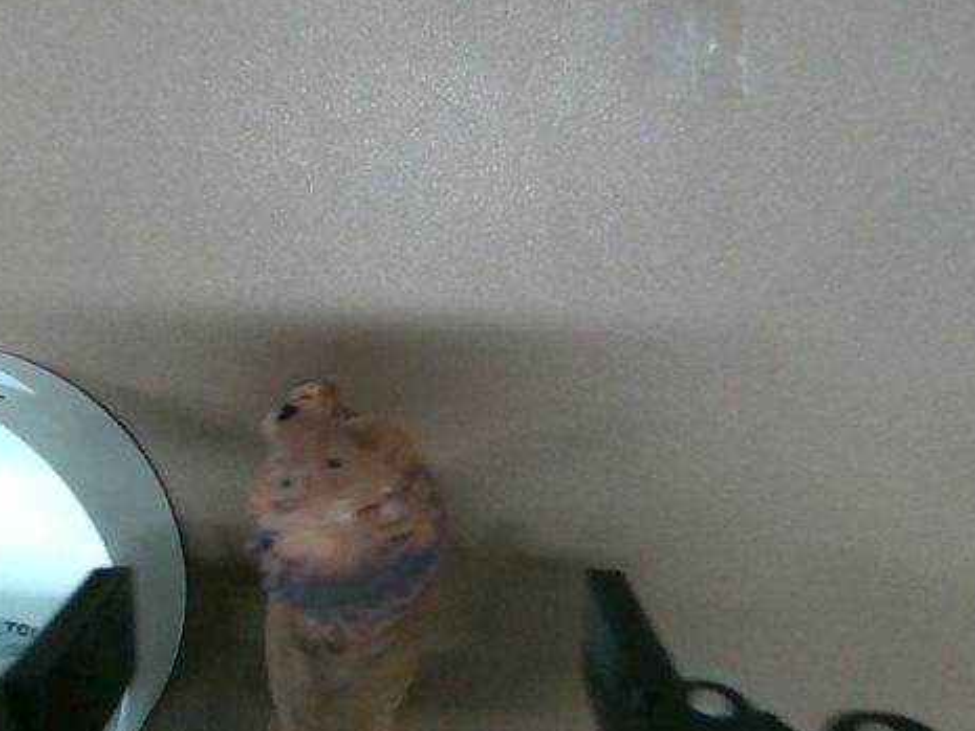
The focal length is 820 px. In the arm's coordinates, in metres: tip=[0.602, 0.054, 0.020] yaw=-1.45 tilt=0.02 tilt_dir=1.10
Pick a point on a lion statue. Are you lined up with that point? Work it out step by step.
Lion statue: pixel (340, 558)
Where the gripper would land: (360, 592)
Offset right in the picture ≈ 0.001 m
Offset up in the picture ≈ 0.026 m
Picture right, in the arm's axes = (cos(yaw), sin(yaw)) = (cos(-1.45), sin(-1.45)) = (0.121, -0.993)
Picture up, in the arm's axes = (-sin(yaw), cos(yaw)) = (0.993, 0.121)
Move = offset right * picture right + offset up * picture up = 0.001 * (0.121, -0.993) + 0.026 * (0.993, 0.121) = (0.026, 0.002) m
New position = tip + move = (0.602, 0.054) + (0.026, 0.002) = (0.628, 0.056) m
Distance to move = sqrt(0.026^2 + 0.002^2) = 0.026 m
Lined up (within 0.02 m)? 0.026 >= 0.02, so no
